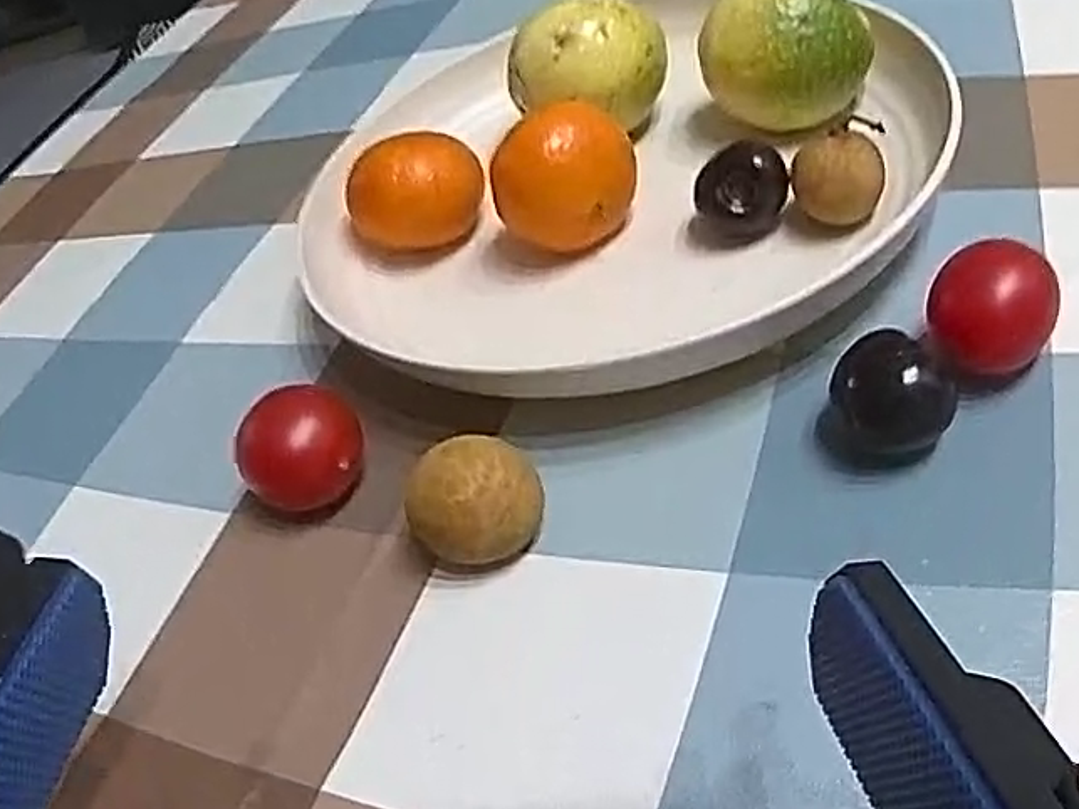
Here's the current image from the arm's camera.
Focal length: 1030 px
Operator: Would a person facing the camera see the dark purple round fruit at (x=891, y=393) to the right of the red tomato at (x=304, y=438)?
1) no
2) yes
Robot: 1
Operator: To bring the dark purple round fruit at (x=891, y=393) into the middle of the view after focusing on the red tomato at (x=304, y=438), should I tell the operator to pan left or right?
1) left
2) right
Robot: 2
